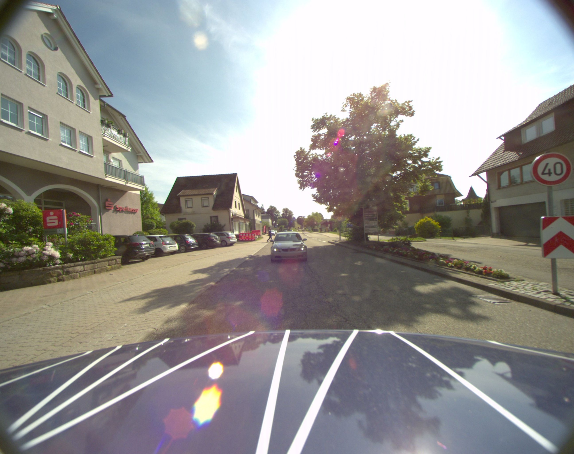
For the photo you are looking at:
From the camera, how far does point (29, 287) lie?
20.6 feet

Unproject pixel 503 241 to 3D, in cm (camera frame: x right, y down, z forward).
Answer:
(1591, 87, 1493)

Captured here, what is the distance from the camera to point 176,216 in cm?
2816

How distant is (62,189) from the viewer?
40.8ft

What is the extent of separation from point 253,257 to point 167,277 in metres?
5.21

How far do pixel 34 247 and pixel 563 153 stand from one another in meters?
25.5

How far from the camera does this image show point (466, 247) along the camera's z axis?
1346 centimetres

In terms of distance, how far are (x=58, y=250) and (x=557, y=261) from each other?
1363 centimetres

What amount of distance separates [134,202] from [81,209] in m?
3.92

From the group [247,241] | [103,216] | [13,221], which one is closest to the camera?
[13,221]

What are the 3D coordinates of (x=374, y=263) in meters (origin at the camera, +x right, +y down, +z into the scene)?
(3.89, 1.52, 9.09)

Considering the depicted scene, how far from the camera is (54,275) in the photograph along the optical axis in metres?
6.72

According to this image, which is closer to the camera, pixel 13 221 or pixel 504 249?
pixel 13 221

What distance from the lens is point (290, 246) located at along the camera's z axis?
948cm

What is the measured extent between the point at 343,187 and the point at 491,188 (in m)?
13.1

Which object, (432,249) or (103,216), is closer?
(432,249)

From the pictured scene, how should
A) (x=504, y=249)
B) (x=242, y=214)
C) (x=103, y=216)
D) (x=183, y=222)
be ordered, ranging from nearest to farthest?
(x=504, y=249) → (x=103, y=216) → (x=183, y=222) → (x=242, y=214)

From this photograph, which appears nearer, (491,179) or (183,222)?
(491,179)

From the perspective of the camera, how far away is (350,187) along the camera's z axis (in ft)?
49.6

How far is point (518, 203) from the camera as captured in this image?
47.7ft

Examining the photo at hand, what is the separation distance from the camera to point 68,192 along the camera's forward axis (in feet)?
42.7

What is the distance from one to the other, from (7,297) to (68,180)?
10.4 metres

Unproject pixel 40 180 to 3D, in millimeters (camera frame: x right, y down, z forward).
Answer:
(-13902, -2734, 11315)
